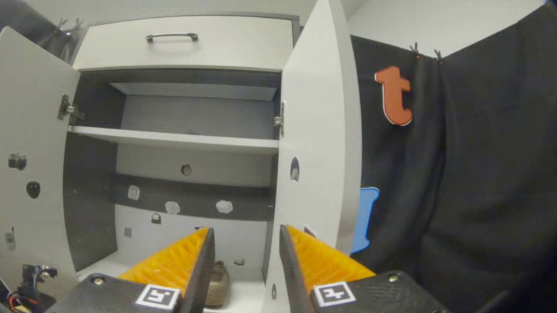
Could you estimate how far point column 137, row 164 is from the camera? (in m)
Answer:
0.61
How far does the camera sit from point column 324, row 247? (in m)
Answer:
0.12
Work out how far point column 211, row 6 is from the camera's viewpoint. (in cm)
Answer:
169
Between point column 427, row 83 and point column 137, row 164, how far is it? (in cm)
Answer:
118
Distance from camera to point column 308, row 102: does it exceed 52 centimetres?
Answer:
No
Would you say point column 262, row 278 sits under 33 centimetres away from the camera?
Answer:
No
